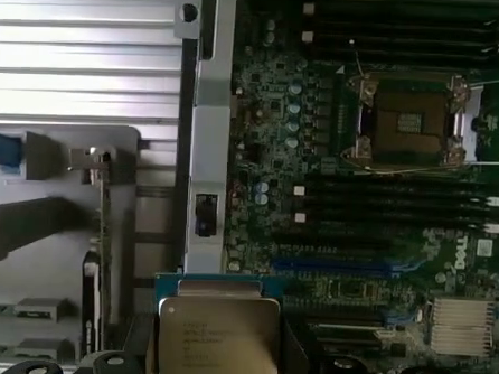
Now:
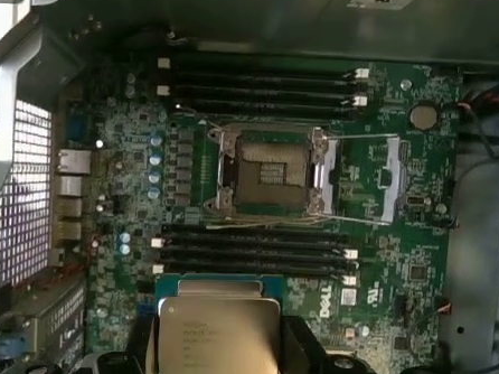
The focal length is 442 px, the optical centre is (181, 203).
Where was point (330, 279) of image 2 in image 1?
[467, 229]
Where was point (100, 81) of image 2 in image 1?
[236, 29]
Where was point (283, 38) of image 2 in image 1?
out of view
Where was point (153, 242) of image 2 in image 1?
[296, 190]
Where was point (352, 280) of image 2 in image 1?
[496, 228]
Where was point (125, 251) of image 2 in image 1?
[263, 201]
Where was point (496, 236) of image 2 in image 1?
out of view
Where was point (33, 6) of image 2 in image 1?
out of view
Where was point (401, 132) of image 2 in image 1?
out of view
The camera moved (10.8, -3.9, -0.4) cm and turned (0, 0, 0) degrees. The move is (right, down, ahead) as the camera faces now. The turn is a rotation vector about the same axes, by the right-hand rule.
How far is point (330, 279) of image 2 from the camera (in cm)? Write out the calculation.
In image 1: (467, 229)
Lens distortion: small
Corrected for the turn = (467, 229) rotated by (0, 0, 0) degrees = (467, 229)
Parallax in x = 467 - 330 = 137 px
Pixels from centre = 467 - 181 = 286 px
Depth = (focal length × move right - pixels from centre × move ahead) / parallax = (442 × 10.8 - 286 × (-0.4)) / 137 = (4773.6 - (-114.4)) / 137 = 4888 / 137 = 35.7 cm
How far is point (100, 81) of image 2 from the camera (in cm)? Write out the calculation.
In image 1: (236, 29)
Lens distortion: small
Corrected for the turn = (236, 29) rotated by (0, 0, 0) degrees = (236, 29)
Parallax in x = 236 - 100 = 136 px
Pixels from centre = 236 - 181 = 55 px
Depth = (focal length × move right - pixels from centre × move ahead) / parallax = (442 × 10.8 - 55 × (-0.4)) / 136 = (4773.6 - (-22)) / 136 = 4795.6 / 136 = 35.3 cm
